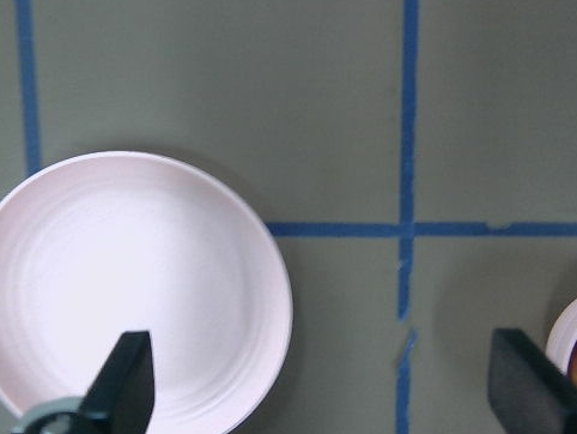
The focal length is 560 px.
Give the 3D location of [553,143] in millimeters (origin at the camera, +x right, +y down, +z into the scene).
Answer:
(176, -49, 374)

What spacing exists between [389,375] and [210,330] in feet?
0.418

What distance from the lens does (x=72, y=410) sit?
114 millimetres

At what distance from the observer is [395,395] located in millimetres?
390

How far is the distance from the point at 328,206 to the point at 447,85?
110mm

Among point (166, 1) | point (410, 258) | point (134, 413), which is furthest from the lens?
point (410, 258)

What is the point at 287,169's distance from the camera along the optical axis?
1.199 feet

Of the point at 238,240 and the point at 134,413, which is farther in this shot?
the point at 238,240

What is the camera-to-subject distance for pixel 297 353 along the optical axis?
0.382 m

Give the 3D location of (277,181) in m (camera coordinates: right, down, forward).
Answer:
(-0.007, -0.023, 0.366)

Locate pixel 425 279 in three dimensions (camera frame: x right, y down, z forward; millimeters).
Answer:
(92, 42, 381)

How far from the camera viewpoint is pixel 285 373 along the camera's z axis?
383 millimetres

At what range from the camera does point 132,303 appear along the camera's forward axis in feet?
1.200

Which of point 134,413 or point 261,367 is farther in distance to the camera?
point 261,367

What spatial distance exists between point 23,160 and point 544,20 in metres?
0.347

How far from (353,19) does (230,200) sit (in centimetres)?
14.0

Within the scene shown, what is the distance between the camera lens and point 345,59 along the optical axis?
35.9 cm

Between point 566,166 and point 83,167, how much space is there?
311mm

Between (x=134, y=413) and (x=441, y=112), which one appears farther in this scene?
(x=441, y=112)

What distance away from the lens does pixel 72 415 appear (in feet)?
0.358

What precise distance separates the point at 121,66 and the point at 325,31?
131mm

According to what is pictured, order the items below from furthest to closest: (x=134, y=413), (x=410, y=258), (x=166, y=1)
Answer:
(x=410, y=258) > (x=166, y=1) > (x=134, y=413)

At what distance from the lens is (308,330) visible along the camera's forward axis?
380 millimetres
